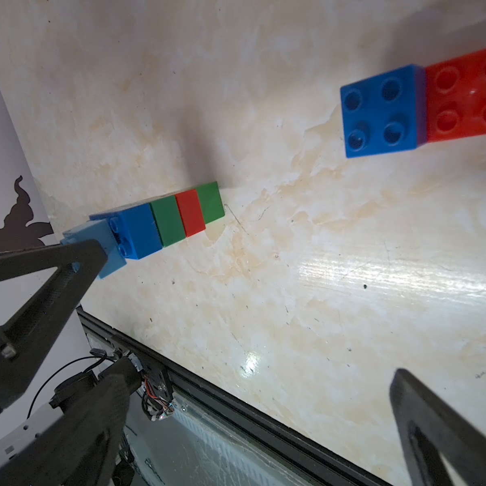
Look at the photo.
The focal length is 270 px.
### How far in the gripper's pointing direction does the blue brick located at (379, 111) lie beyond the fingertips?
approximately 6.9 centimetres

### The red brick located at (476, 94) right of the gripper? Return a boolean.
true

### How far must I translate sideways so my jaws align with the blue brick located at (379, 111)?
right: 5.3 centimetres

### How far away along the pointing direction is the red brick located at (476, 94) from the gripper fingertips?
approximately 6.5 centimetres

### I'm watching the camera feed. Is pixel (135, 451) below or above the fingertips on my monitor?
below

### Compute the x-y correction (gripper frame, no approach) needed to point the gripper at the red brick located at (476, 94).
right: 9.1 centimetres, up: 8.6 centimetres

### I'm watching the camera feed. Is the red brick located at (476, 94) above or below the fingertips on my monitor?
above

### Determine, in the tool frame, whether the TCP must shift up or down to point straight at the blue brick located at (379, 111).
up

